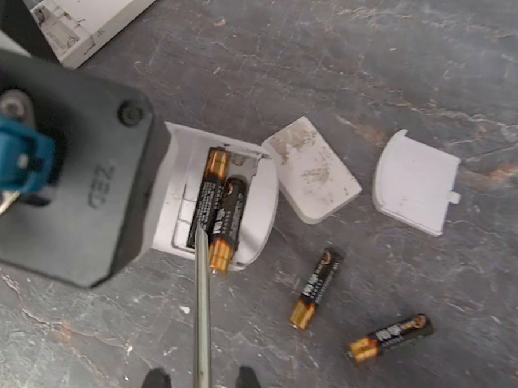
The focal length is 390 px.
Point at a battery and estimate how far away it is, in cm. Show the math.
Location: (319, 280)
Edge pixels: (296, 326), (336, 249)
Span in pixels = √((336 - 296)² + (326 - 249)²) = 87 px
Physical span ≈ 4.4 cm
Distance from the camera = focal length · physical span / span in pixels = 390 · 4.4 / 87 = 19.7 cm
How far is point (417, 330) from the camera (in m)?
0.193
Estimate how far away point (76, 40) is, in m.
0.268
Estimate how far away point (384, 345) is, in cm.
19.1
